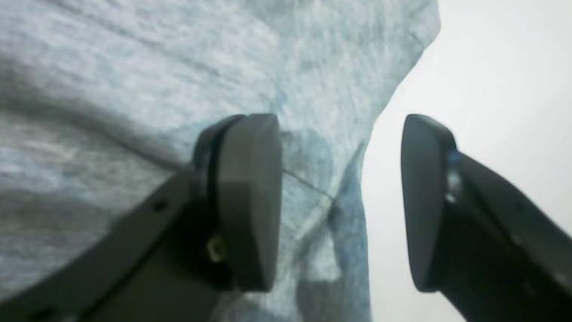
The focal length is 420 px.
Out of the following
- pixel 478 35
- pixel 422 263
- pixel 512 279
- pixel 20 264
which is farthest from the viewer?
pixel 478 35

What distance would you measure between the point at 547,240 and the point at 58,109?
0.136 metres

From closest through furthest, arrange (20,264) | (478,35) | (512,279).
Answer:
(512,279), (20,264), (478,35)

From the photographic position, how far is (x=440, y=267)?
86mm

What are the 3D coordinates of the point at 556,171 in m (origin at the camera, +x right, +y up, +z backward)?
(0.142, -0.005, -0.197)

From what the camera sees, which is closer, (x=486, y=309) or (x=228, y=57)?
(x=486, y=309)

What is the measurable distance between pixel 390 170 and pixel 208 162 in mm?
105

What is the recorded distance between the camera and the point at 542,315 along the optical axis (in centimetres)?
5.5

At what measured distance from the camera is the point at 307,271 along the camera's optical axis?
14.9 centimetres

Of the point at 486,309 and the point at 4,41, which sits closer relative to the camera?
the point at 486,309

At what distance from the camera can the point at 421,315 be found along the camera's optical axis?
0.182 metres

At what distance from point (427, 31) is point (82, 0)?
12.1 cm

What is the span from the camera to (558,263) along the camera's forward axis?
55 mm

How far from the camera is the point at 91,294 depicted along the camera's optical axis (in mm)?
62

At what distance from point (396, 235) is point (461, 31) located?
0.321ft

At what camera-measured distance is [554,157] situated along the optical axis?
0.644ft

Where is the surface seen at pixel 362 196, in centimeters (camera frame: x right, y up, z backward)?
(3.2, -1.5, -16.9)

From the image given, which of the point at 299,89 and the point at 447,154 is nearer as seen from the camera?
the point at 447,154

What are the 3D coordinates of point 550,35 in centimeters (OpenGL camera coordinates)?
(13.5, 6.5, -19.3)

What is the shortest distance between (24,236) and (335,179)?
0.307ft

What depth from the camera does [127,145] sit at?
135mm

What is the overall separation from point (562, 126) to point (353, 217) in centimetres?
13.3

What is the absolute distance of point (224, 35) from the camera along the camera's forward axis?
14.9 cm
